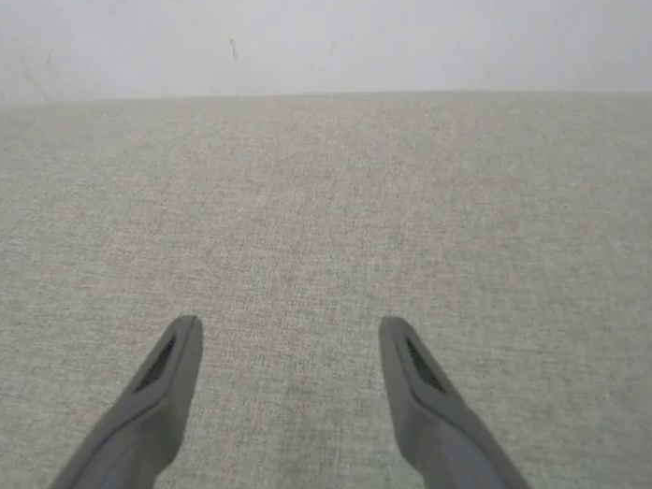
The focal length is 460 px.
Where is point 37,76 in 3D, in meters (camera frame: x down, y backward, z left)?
(-0.205, -0.541, 0.349)

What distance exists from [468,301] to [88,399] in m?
0.126

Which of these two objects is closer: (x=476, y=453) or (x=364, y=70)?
(x=476, y=453)

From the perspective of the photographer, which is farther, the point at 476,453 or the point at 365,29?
the point at 365,29

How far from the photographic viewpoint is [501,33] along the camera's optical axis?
0.450 metres

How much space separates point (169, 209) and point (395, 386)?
152 millimetres

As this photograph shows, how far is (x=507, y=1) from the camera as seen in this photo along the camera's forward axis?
17.01 inches

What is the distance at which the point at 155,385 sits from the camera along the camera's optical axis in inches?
3.26

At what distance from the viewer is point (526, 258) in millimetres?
175

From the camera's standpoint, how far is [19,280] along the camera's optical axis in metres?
0.175

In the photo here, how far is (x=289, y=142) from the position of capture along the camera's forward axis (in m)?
0.263

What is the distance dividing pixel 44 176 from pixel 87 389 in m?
0.157

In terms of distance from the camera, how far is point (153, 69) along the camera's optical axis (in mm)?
518

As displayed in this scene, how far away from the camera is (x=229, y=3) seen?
18.19 inches

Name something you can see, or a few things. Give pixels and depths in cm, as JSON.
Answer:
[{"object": "pale wall", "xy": [297, 11], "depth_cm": 46.0}]

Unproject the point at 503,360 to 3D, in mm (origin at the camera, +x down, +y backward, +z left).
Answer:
(35, -140, -53)

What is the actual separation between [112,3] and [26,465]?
494 millimetres

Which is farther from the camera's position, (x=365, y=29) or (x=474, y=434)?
(x=365, y=29)
